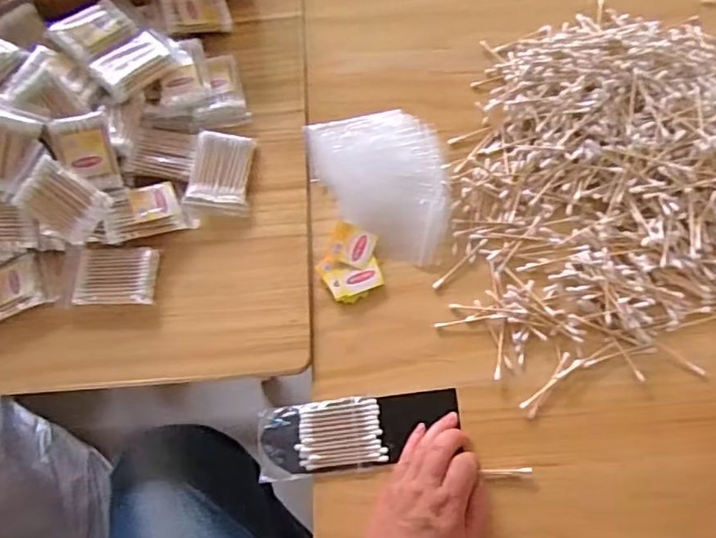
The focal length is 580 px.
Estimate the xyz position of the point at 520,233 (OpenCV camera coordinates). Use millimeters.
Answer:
(163, -35, 580)

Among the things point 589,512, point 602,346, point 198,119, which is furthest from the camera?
point 198,119

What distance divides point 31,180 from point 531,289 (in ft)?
1.623

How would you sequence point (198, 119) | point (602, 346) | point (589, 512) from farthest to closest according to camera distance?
point (198, 119)
point (602, 346)
point (589, 512)

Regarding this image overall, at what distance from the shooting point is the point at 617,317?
0.530m

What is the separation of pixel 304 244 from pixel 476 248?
0.174m

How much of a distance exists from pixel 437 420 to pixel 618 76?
38.9cm

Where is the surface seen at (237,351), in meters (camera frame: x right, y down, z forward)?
(-0.117, 0.082, 0.574)

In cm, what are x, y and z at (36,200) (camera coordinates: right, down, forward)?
(-31.3, -6.6, 58.2)

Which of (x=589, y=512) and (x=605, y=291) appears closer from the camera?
(x=589, y=512)

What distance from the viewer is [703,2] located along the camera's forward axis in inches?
26.92

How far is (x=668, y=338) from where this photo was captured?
548 millimetres

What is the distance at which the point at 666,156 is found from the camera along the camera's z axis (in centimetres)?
56.6

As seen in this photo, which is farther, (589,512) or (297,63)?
(297,63)

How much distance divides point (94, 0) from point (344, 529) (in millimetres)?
606

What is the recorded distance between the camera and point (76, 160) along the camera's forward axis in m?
0.588

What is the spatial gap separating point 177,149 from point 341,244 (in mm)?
207

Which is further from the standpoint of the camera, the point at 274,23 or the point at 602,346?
the point at 274,23

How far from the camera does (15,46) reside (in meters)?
0.654

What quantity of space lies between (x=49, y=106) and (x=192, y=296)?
239 millimetres

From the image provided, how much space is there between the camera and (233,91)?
0.657 meters

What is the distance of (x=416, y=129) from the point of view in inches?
24.43

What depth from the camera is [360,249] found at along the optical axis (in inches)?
22.96
